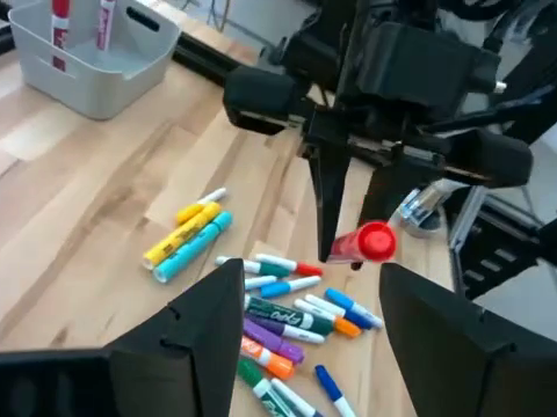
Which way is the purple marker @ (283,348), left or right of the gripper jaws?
For alignment with the purple marker @ (283,348), the direction of travel is left.
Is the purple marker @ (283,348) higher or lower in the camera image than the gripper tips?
The purple marker @ (283,348) is lower in the camera image.
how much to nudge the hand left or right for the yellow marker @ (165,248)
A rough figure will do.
The lateral shift required before the jaws line up with the yellow marker @ (165,248) is 13 cm left.
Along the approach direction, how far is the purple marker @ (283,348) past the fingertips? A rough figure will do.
Measured along the approach axis, the fingertips are short of the purple marker @ (283,348) by 22 cm.
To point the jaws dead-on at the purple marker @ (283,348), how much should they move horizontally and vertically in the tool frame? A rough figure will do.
The alignment correction needed for the purple marker @ (283,348) in gripper coordinates is 1 cm left and 21 cm down.
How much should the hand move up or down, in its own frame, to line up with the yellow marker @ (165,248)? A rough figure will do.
The up/down move of the end effector in its own frame that lines it up with the yellow marker @ (165,248) is 12 cm down.
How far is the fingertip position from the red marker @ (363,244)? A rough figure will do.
From the end effector fingertips to the red marker @ (363,244) it is 6 cm.
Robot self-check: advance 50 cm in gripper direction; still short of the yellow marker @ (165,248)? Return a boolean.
false
